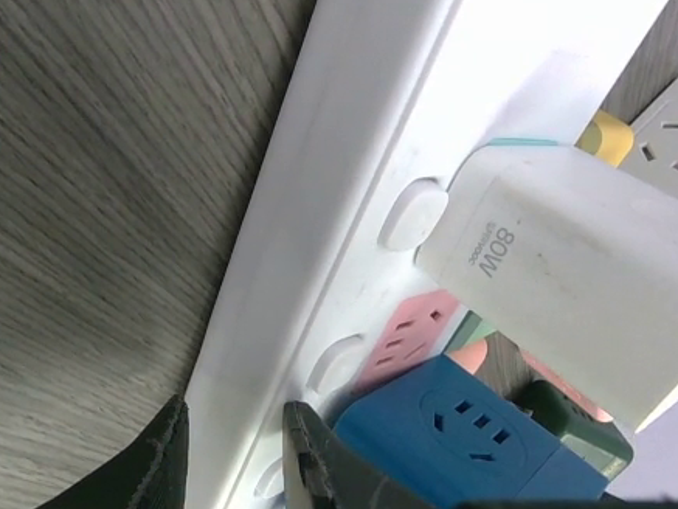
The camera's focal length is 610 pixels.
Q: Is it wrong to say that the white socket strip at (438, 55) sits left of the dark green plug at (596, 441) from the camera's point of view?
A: No
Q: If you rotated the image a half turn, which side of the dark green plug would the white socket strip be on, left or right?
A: Right
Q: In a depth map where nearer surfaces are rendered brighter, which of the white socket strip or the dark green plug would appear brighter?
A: The white socket strip
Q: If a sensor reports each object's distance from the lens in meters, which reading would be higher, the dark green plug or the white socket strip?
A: The dark green plug
